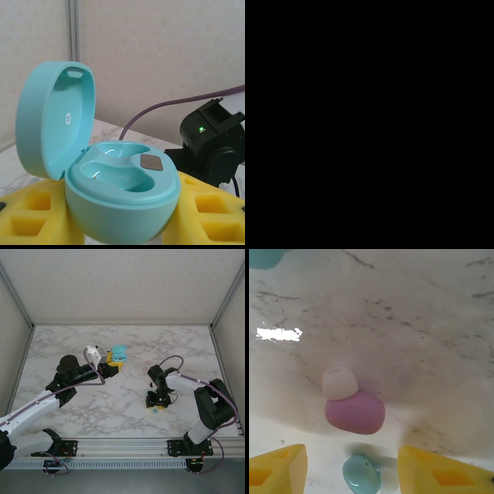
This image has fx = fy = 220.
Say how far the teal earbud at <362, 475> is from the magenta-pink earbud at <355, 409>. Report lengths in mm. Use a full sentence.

Taking depth into account, the teal earbud at <362, 475> and the magenta-pink earbud at <355, 409> are 43 mm apart.

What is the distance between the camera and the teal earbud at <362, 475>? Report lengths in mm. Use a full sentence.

In camera coordinates, the teal earbud at <362, 475> has a depth of 97 mm.

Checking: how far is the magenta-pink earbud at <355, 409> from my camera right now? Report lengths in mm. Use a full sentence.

The magenta-pink earbud at <355, 409> sits 72 mm from the camera.

